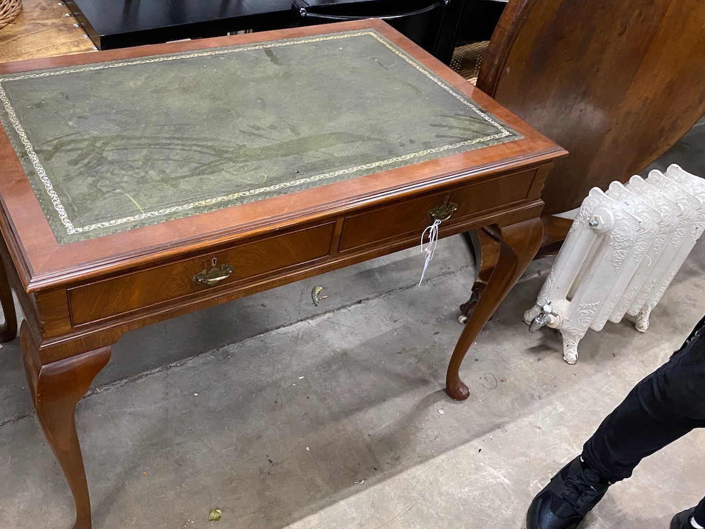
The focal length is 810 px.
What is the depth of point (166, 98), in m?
1.584
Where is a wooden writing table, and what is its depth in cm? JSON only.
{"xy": [220, 185], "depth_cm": 139.0}
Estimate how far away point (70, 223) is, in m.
1.293
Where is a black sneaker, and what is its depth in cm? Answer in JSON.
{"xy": [563, 504], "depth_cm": 179.7}
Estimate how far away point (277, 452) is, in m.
1.946
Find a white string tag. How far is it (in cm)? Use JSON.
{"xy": [429, 245], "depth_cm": 159.3}
